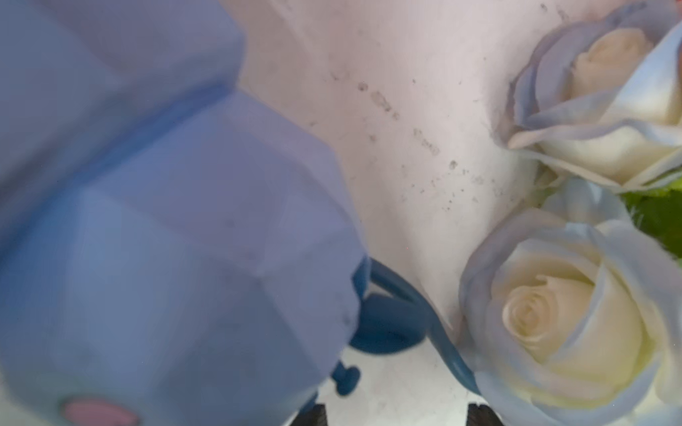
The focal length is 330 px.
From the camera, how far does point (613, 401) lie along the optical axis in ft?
0.239

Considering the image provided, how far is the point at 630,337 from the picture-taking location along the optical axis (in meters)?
0.075

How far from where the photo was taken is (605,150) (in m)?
0.089

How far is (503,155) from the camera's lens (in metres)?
0.122

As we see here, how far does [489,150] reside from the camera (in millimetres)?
119

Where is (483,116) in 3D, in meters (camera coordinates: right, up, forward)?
(0.052, 0.033, 0.117)

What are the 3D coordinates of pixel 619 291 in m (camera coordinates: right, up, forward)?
(0.076, -0.020, 0.079)

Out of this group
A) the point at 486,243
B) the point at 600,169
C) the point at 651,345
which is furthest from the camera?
the point at 486,243

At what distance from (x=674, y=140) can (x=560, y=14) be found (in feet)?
0.235

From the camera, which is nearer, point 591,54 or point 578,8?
point 591,54

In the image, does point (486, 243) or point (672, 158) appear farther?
point (486, 243)

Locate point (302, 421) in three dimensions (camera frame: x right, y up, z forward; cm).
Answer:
(-0.9, -5.0, 8.4)

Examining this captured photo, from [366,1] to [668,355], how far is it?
120mm

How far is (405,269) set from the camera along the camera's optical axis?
0.111 m

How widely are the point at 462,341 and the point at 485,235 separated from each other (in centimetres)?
3.9

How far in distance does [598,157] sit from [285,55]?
0.312ft

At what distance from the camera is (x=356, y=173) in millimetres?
103

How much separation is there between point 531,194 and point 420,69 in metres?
0.067

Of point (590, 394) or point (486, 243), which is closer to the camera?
point (590, 394)

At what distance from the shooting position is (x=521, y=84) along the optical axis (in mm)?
115

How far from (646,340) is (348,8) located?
0.117 metres

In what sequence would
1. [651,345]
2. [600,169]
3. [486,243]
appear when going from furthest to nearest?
[486,243]
[600,169]
[651,345]

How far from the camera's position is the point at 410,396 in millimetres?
116
